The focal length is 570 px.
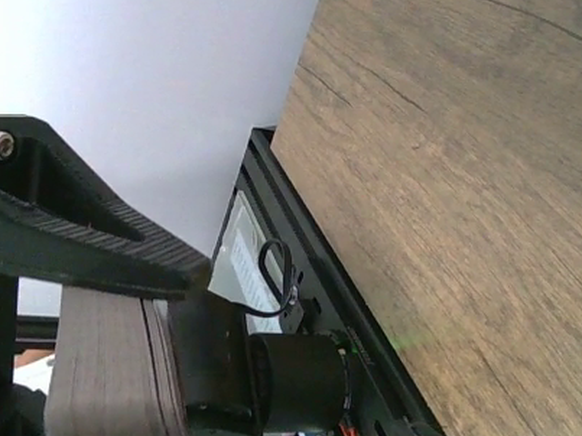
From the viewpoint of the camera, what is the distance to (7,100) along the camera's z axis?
19.70 inches

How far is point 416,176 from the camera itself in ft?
1.111

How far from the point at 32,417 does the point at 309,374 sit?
200 millimetres

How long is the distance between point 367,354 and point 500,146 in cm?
14.8

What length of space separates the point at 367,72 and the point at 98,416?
1.190ft

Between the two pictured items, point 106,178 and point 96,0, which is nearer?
point 96,0

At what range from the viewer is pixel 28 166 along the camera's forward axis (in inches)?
5.48

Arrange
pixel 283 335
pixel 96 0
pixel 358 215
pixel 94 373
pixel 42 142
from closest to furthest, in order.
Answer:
pixel 94 373 < pixel 42 142 < pixel 283 335 < pixel 358 215 < pixel 96 0

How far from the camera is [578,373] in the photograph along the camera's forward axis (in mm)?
230

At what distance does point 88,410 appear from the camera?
67 mm

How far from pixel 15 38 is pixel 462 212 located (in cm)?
40.1

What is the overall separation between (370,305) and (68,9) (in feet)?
1.167

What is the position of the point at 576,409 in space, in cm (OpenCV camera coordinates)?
(11.2, 7.5, 22.8)

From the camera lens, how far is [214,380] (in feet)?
0.958

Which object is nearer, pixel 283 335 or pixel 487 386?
pixel 487 386

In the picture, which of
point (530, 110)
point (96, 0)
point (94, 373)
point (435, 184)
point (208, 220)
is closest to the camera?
point (94, 373)

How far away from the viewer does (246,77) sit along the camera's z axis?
22.16 inches

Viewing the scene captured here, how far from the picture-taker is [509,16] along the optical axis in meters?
0.288

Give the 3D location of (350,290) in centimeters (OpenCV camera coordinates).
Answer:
(4.0, 5.0, 39.1)

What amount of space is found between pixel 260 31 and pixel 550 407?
0.418 metres

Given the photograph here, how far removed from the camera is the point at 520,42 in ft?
0.915

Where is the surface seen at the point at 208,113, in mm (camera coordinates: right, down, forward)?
(-84, -105, 572)

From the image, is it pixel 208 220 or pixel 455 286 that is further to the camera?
pixel 208 220
